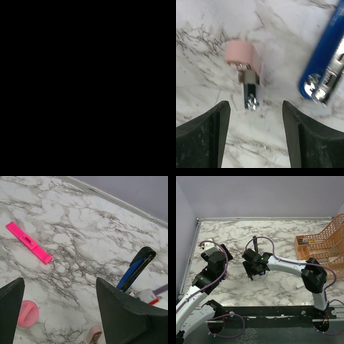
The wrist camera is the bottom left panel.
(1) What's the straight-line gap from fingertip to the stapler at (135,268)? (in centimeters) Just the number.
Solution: 26.3
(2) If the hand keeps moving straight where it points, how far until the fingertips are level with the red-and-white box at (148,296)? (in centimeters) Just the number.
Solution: 2.3
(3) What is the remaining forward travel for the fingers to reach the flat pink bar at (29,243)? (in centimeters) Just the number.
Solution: 22.4
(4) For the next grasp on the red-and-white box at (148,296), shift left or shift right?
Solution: right
